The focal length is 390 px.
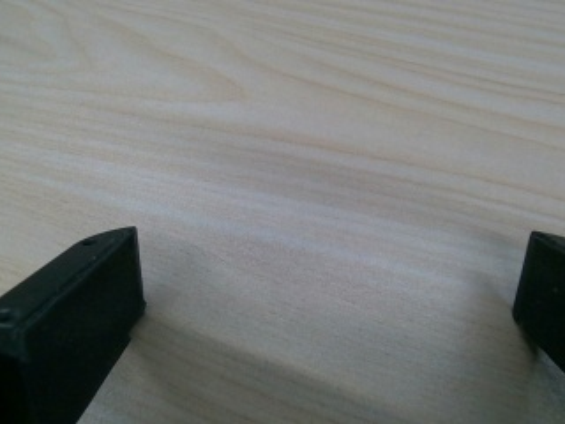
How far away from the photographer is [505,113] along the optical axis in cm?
12.8

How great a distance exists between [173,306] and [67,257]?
1.53 inches

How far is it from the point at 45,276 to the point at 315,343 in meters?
0.06

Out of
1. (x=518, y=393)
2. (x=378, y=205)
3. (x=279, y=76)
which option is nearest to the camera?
(x=518, y=393)

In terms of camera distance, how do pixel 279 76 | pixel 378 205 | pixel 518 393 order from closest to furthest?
pixel 518 393
pixel 378 205
pixel 279 76

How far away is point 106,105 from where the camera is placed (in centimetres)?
13.1

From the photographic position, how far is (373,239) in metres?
0.11

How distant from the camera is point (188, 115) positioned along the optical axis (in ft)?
0.42

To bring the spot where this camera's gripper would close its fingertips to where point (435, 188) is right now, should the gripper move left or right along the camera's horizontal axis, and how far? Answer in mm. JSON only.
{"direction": "right", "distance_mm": 36}

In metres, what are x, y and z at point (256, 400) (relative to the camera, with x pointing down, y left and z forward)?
(0.045, 0.006, 0.091)

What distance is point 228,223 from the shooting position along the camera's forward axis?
0.11m

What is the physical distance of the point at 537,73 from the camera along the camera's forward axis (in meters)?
0.14

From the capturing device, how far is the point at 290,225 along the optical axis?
0.11m

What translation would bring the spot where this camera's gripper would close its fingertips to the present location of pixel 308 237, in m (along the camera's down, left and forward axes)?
(0.001, 0.003, -0.003)

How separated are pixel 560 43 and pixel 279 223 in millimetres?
129

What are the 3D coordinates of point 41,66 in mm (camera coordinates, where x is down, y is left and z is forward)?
(-53, 87, 140)

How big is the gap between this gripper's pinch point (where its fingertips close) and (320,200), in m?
0.01

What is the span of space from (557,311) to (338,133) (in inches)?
3.04

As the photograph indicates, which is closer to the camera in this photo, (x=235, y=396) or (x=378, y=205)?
(x=235, y=396)

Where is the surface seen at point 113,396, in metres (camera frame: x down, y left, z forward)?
(0.044, 0.040, 0.092)

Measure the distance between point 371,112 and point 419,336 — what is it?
0.07m

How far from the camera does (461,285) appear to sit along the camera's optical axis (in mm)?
102

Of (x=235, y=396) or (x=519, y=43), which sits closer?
(x=235, y=396)

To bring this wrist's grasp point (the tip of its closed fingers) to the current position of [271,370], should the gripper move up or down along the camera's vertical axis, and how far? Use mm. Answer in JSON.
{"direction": "down", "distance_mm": 32}

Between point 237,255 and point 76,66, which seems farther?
point 76,66

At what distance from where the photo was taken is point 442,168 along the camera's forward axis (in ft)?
0.39

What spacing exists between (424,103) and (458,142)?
0.060ft
